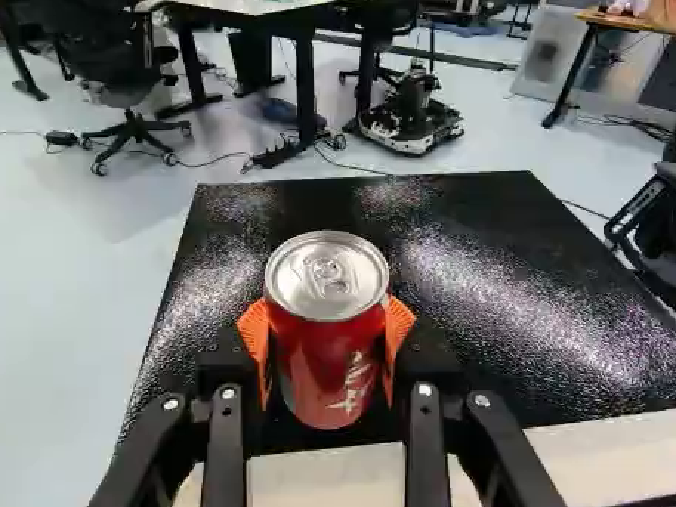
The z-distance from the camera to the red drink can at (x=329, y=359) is 0.16 meters.
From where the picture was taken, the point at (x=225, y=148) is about 2.26 meters away.
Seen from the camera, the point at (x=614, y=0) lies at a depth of 2.23 meters.
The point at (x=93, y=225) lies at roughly 1.64 meters from the camera.
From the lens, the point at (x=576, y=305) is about 0.33 meters away.
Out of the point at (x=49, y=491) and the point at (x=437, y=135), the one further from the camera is the point at (x=437, y=135).
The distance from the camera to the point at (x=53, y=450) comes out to 0.93 meters.
